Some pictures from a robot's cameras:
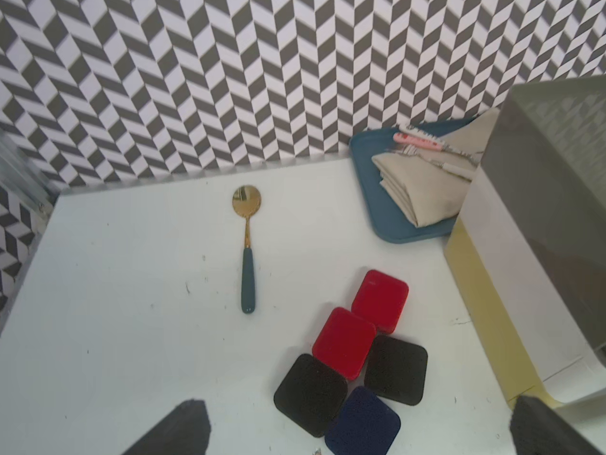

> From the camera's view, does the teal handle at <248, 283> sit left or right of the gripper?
left
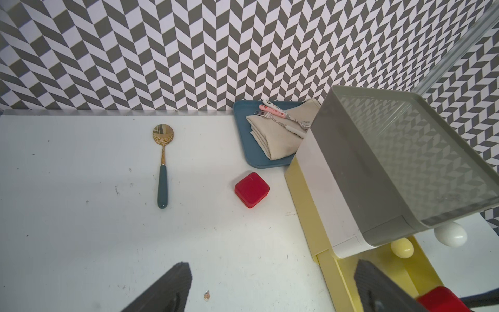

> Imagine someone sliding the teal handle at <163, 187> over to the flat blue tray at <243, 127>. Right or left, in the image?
right
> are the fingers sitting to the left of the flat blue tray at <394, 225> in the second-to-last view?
yep
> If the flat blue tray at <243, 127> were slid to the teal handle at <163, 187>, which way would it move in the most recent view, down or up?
down
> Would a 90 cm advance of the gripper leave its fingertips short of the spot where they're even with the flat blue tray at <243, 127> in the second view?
nope
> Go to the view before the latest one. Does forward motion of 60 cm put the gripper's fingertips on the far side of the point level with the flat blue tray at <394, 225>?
yep
